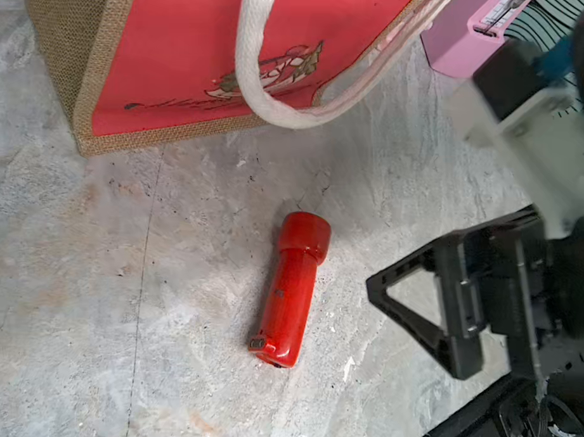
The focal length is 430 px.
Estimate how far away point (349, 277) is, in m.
0.42
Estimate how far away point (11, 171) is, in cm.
30.5
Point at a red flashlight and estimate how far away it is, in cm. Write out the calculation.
Position in the image: (305, 235)
Edge pixels: (269, 363), (312, 214)
Apparent span = √((312 - 269)² + (363 - 214)²) = 155 px
Physical span ≈ 12.0 cm
Distance = focal length × physical span / apparent span = 430 × 12.0 / 155 = 33.3 cm
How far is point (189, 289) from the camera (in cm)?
34.3
